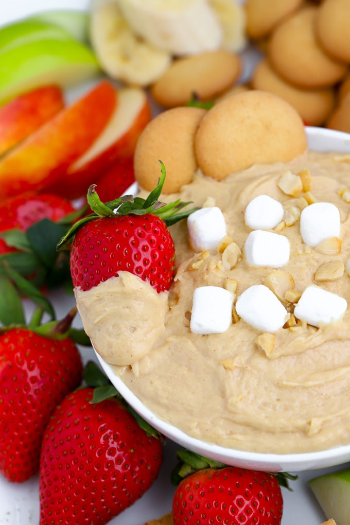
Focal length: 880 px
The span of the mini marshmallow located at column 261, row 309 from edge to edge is 1.2 cm.
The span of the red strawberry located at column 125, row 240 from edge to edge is 3.8 cm.
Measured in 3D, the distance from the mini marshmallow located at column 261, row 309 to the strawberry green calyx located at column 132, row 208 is 5.3 cm.
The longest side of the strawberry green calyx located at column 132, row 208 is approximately 4.4 cm.
